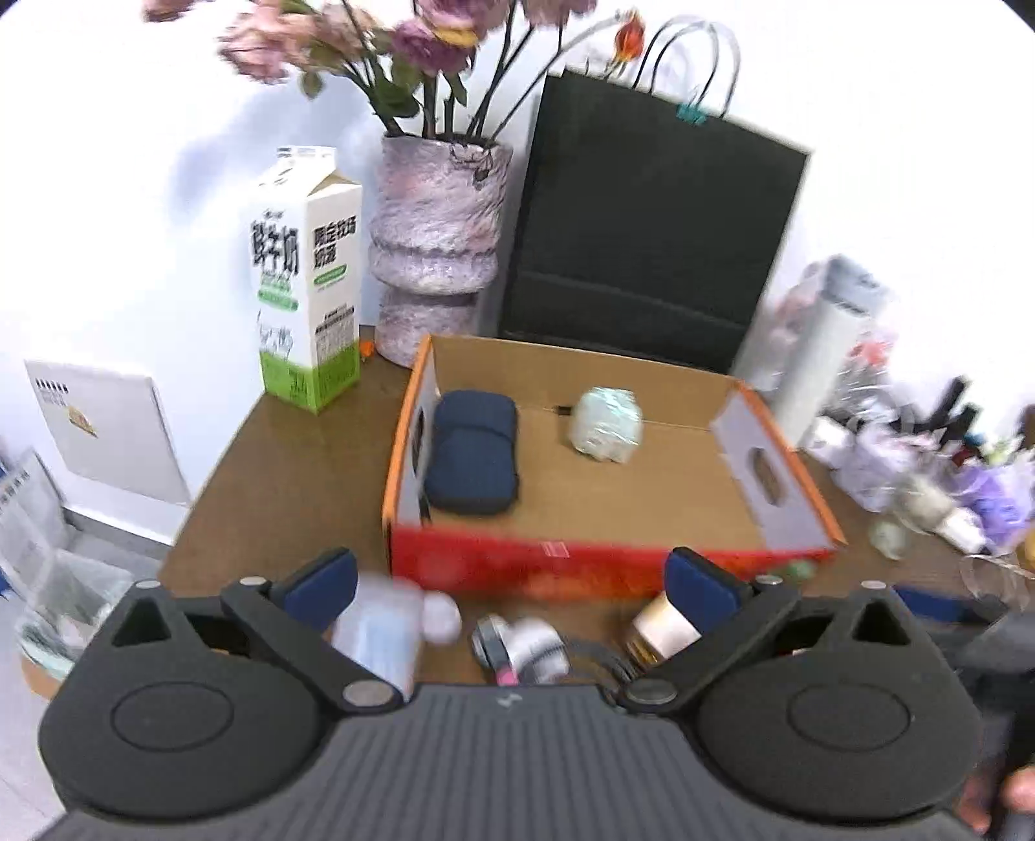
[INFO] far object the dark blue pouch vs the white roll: dark blue pouch
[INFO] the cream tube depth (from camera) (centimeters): 26
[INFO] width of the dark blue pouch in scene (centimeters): 7
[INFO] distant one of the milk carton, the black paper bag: black paper bag
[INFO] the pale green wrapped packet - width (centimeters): 6
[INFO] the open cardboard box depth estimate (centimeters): 41
